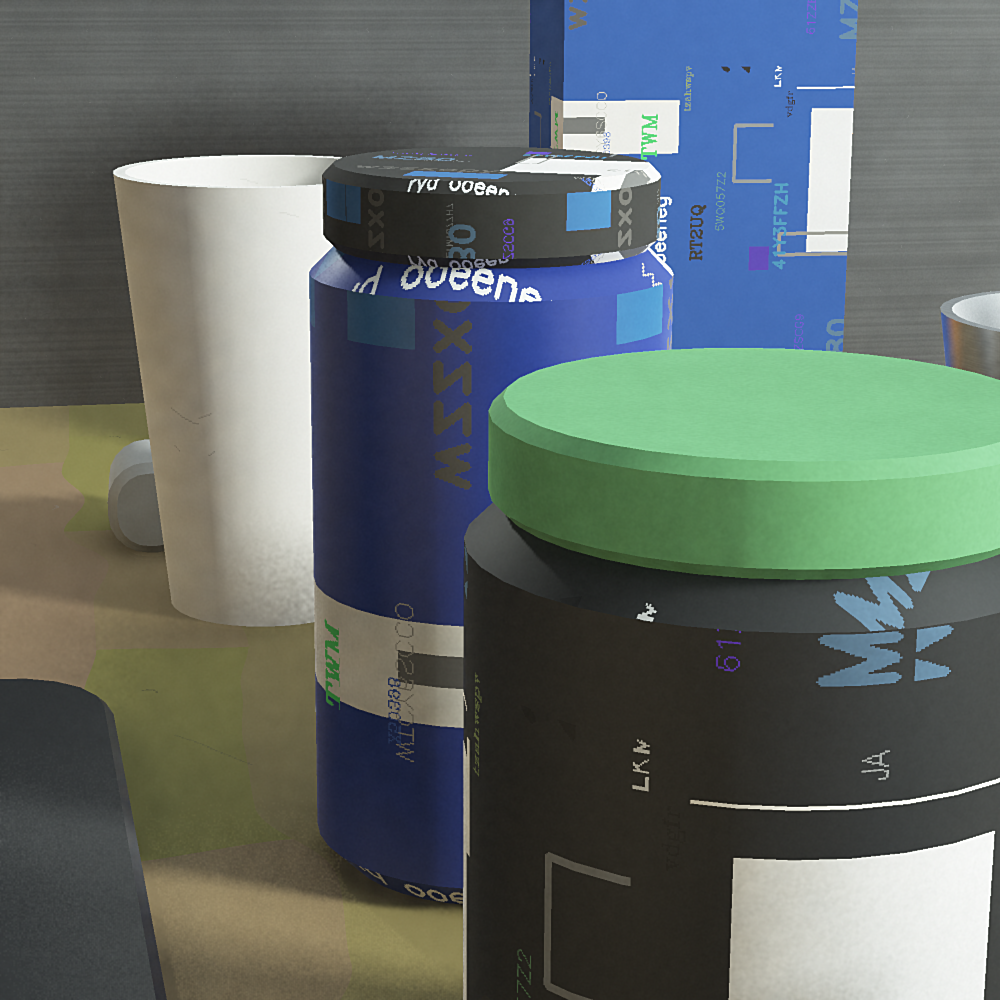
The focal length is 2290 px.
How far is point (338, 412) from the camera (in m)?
0.413
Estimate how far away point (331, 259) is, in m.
0.417
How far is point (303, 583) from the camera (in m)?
0.591
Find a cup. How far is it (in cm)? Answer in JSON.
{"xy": [228, 373], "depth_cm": 56.9}
